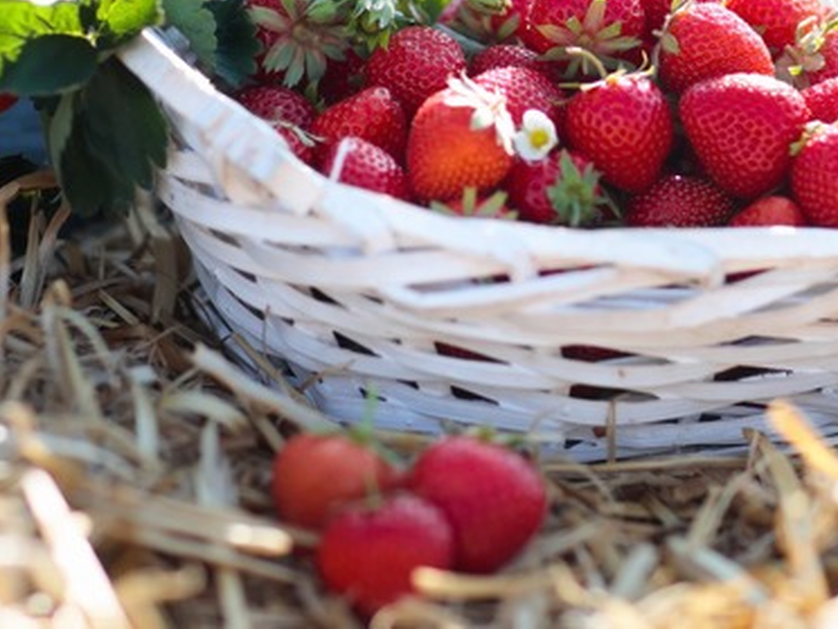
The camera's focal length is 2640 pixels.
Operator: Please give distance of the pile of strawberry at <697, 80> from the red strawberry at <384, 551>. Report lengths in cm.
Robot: They're about 21.3 centimetres apart.
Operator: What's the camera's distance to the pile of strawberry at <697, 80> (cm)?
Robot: Looks like 88.0 centimetres.
